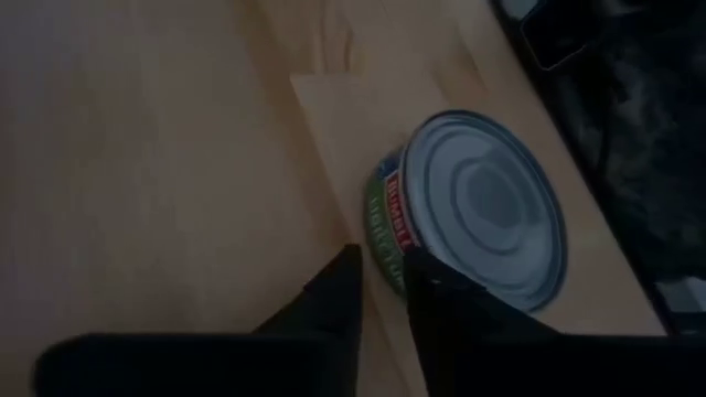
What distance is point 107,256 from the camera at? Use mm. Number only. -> 102
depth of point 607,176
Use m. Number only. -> 0.255
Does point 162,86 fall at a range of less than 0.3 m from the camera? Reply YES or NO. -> YES
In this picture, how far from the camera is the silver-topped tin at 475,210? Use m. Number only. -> 0.136
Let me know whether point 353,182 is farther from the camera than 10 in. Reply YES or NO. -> NO
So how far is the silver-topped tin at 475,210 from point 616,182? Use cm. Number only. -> 18.8
